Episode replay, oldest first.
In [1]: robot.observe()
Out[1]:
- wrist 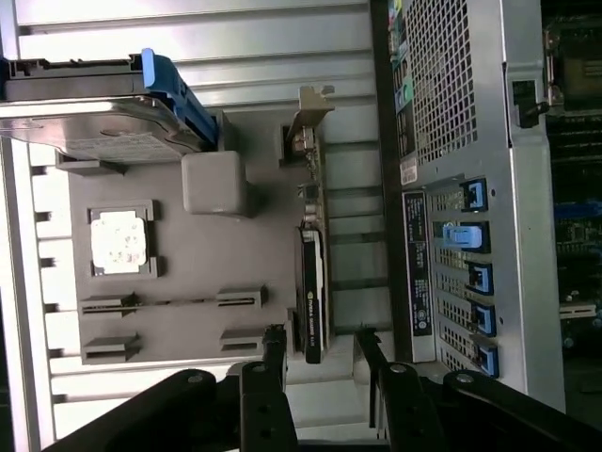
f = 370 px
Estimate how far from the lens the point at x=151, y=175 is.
Approx. 31.0cm.
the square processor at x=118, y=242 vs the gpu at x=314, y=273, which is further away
The square processor.
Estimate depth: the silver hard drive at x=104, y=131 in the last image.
Approx. 19.9cm.
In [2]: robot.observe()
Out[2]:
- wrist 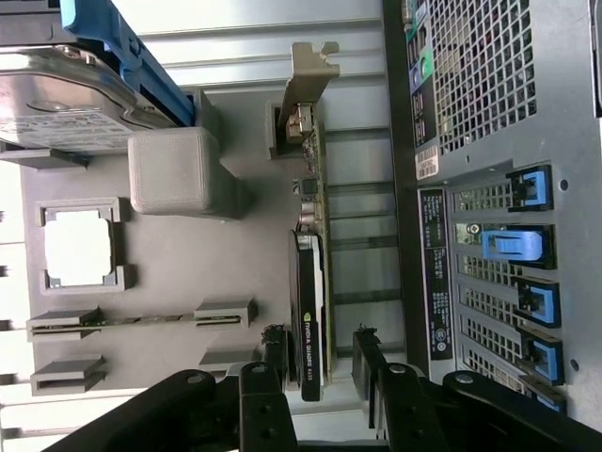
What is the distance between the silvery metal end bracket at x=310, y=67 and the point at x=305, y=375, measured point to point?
Approx. 14.8cm.
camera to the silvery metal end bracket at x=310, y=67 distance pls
Approx. 14.4cm.
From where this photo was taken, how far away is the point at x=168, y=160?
Approx. 12.4cm.
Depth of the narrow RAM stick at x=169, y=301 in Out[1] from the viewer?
Approx. 30.8cm.
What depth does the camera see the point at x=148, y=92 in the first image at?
Approx. 16.4cm.
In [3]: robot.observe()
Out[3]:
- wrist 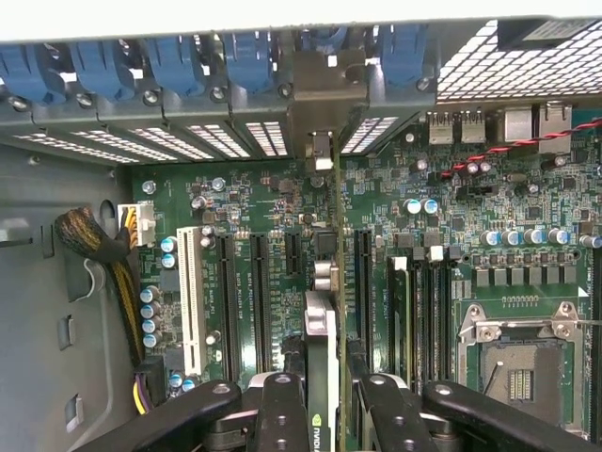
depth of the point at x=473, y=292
Approx. 22.2cm.
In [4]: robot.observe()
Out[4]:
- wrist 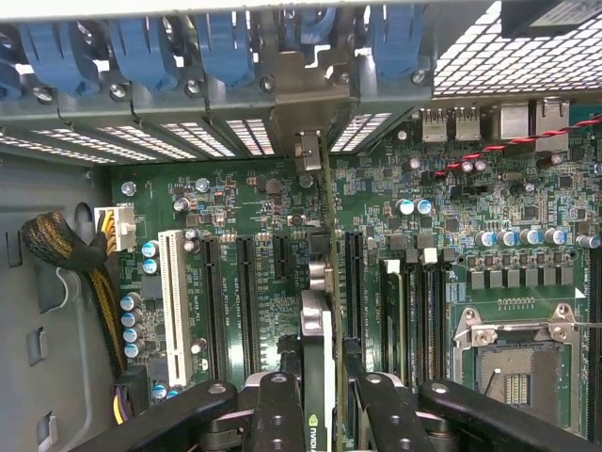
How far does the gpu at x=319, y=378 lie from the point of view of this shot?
Approx. 13.3cm.
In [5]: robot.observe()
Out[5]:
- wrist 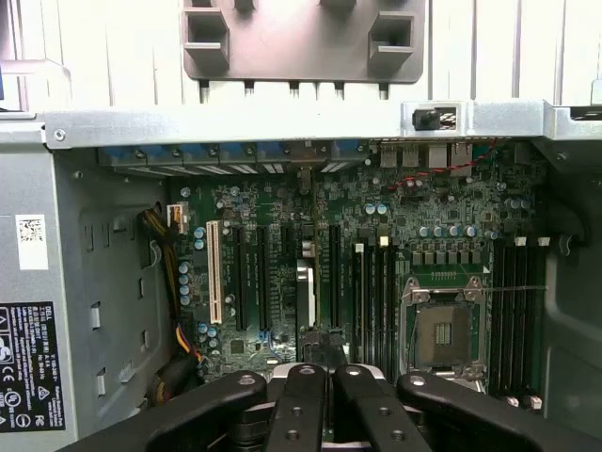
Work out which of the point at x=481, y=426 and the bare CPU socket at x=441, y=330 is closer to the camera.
The point at x=481, y=426.
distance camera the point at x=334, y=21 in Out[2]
Approx. 26.7cm.
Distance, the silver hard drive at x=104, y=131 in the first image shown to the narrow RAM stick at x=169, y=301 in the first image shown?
Approx. 15.6cm.
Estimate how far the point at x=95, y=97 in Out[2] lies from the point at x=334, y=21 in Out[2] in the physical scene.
Approx. 18.9cm.
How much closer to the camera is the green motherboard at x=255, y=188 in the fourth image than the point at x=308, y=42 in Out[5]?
10.9cm.
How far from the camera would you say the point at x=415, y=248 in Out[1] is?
Approx. 30.4cm.
